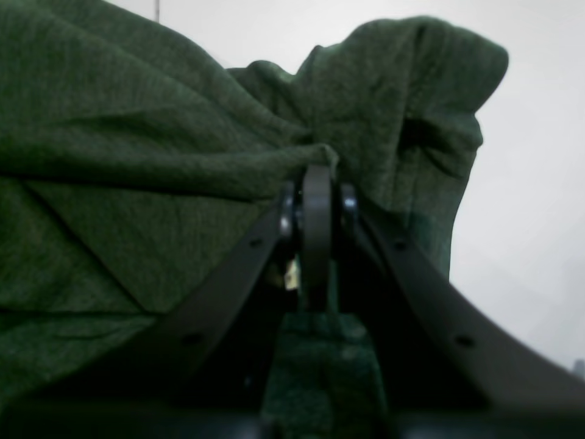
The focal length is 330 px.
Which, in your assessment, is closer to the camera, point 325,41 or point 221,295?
point 221,295

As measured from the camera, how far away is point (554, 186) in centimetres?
11.4

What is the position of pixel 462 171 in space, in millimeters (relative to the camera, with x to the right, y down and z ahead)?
(58, -16, 108)

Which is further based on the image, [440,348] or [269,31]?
[269,31]

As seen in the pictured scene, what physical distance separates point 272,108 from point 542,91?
96 millimetres

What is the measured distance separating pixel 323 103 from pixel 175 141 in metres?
0.055

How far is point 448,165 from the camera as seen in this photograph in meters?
0.108

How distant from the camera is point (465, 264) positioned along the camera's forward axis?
0.413 feet

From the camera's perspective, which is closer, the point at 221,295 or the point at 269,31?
the point at 221,295

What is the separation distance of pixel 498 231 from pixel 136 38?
15.1cm

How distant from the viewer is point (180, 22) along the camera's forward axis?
12.6 cm

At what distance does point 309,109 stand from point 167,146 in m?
0.053

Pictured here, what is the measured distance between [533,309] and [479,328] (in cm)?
9.4

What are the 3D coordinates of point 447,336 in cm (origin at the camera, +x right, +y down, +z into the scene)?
(2.7, 2.0, 5.5)

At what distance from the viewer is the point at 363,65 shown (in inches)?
4.10

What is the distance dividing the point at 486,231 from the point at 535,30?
0.072 meters

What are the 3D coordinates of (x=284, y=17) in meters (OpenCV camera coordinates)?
(-0.002, -0.073, 0.122)

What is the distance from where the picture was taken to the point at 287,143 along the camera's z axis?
0.390 feet

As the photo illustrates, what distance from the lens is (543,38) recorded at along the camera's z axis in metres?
0.106

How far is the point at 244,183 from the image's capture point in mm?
120

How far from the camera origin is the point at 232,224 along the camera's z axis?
0.127m
